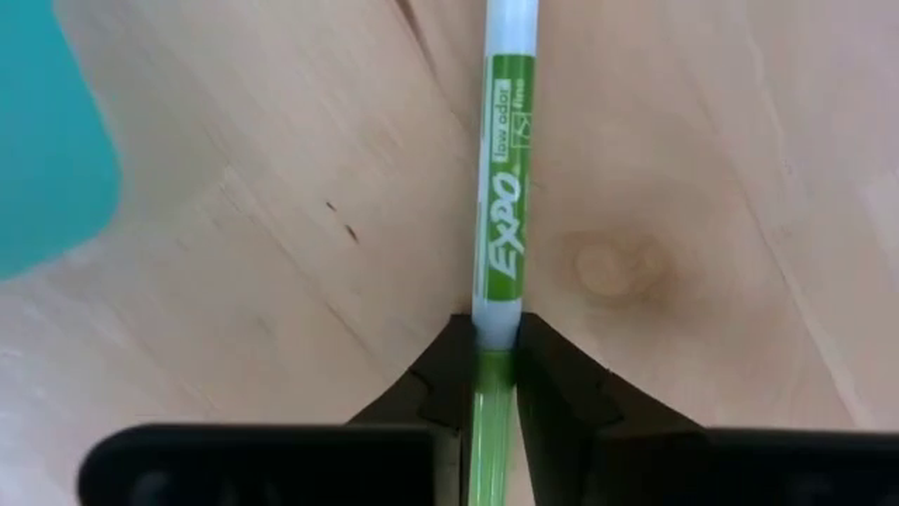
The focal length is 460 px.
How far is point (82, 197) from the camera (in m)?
0.101
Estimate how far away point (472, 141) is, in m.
0.098
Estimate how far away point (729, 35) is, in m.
0.092
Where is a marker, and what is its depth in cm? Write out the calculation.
Pixel: (510, 51)
Edges: (475, 251), (523, 254)
Apparent size = √((523 - 475)² + (254 - 251)²) = 48 px
True size ≈ 1.0 cm
Distance = focal length × true size / apparent size = 460 × 1.0 / 48 = 9.6 cm
